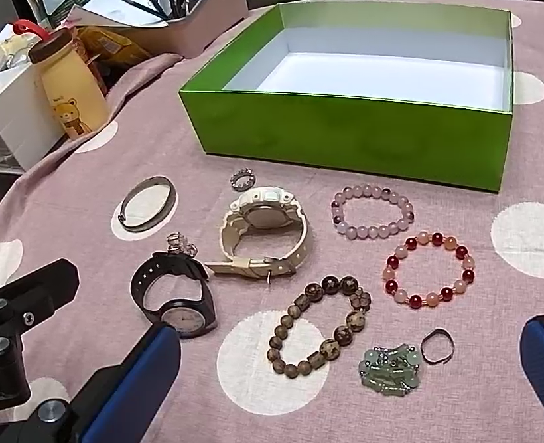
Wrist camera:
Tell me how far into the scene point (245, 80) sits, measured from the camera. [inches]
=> 17.0 inches
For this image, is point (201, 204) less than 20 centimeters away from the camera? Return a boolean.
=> false
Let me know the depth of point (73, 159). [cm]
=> 47.1 centimeters
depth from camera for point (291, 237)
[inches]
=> 11.9 inches
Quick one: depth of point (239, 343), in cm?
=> 25.7 centimeters
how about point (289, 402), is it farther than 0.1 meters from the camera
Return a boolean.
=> true
